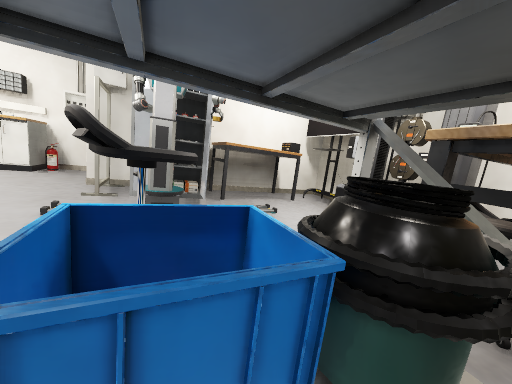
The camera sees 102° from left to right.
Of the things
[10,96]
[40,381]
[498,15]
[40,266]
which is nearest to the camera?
[40,381]

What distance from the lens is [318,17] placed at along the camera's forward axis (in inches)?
10.33

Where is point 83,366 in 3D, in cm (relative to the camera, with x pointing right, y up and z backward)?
(-15.6, -15.8, -18.6)

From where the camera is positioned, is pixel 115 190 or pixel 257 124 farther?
pixel 257 124

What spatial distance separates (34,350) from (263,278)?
20.5 cm

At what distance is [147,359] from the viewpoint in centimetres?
21.2

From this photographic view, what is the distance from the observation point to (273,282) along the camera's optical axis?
0.819ft

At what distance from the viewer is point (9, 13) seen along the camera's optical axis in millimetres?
331

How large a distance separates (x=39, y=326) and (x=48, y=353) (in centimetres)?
3.8

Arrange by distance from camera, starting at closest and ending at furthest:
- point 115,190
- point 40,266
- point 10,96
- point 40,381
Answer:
point 40,381
point 40,266
point 115,190
point 10,96

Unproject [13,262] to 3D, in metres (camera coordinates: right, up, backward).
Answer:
(-0.284, -0.083, -0.241)

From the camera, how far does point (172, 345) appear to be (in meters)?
0.221

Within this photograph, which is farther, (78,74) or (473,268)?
(78,74)

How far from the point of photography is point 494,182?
2349 millimetres

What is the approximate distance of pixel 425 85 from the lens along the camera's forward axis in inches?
16.31

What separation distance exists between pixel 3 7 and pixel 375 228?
27.95 inches

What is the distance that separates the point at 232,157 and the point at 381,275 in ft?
12.242

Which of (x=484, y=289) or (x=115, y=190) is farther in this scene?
(x=115, y=190)

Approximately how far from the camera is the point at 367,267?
32.1 cm

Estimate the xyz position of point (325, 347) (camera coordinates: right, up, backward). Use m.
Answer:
(0.142, -0.317, -0.419)

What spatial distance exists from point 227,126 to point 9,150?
11.305ft

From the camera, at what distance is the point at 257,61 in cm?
40.1

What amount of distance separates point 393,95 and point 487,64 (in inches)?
6.87
